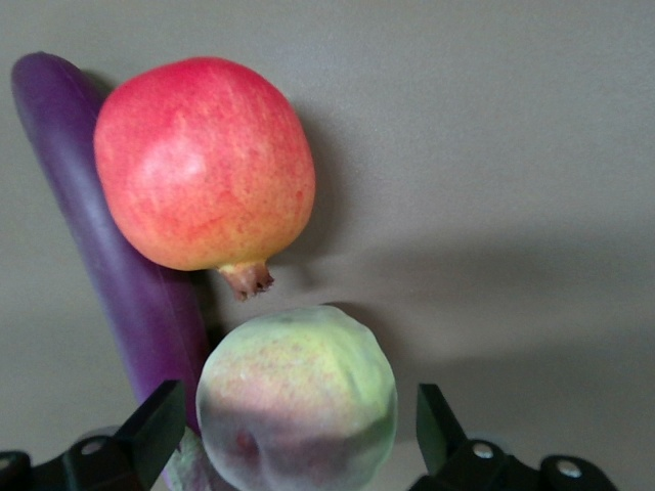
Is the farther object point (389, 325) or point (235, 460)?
point (389, 325)

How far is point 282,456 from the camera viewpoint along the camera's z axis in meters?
0.128

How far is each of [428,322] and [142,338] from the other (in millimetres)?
125

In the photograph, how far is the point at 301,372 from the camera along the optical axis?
13.1cm

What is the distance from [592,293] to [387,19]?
0.148 m

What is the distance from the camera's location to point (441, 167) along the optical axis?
0.174 meters

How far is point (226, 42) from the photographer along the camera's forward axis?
0.185 m

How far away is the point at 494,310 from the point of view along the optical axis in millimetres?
175

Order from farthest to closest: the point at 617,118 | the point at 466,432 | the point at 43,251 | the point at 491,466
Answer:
the point at 43,251, the point at 466,432, the point at 617,118, the point at 491,466

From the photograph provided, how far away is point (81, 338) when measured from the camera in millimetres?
213

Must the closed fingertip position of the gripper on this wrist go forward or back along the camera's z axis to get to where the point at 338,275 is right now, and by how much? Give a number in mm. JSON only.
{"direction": "forward", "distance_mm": 22}

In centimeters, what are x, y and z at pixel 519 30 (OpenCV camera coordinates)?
(7.9, -9.1, 16.4)

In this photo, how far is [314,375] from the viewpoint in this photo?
13.1 centimetres

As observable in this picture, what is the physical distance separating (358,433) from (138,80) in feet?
0.441

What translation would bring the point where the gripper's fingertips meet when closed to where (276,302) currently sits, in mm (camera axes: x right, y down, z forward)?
(-15, -33, 28)

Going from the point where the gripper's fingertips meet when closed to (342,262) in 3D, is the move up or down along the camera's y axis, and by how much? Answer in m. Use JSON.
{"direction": "up", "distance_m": 0.053}

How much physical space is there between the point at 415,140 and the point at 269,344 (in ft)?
0.350

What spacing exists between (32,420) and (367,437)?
0.678ft

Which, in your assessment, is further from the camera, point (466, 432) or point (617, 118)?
point (466, 432)

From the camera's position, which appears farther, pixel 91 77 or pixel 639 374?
pixel 91 77

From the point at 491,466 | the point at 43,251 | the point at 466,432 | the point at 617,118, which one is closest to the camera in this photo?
the point at 491,466

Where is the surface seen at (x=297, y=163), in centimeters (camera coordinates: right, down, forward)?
(-1.1, -2.8, 13.1)

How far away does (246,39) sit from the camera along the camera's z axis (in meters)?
0.184

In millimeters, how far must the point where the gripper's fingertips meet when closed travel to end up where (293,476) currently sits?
39

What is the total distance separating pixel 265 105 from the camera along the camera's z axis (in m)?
0.125

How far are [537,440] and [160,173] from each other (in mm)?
191

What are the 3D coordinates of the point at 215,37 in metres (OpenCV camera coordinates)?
(-0.054, -0.099, 0.186)
